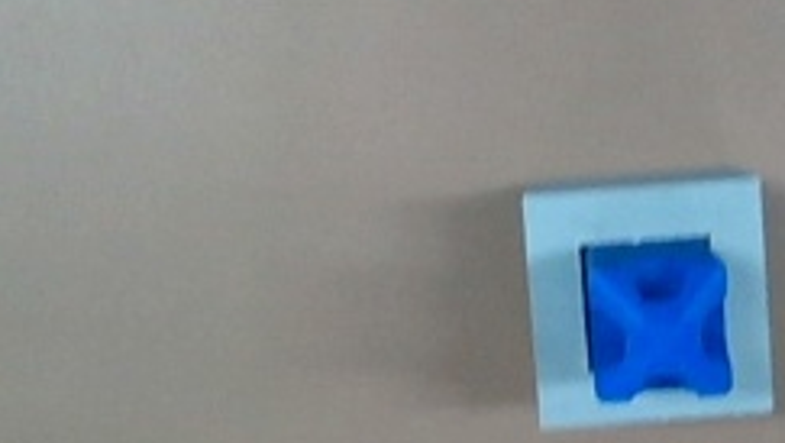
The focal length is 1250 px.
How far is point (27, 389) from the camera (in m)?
0.55
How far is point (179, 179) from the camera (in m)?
0.55
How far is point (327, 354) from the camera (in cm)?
55.2
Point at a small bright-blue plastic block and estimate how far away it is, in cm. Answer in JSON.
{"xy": [654, 295], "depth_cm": 40.7}
